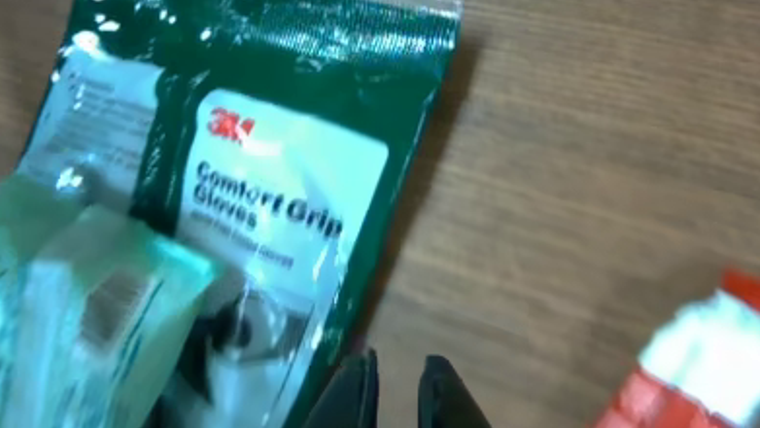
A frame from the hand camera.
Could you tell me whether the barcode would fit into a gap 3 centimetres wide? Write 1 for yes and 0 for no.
1
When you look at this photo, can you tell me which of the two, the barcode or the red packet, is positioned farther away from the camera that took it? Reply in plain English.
That's the barcode.
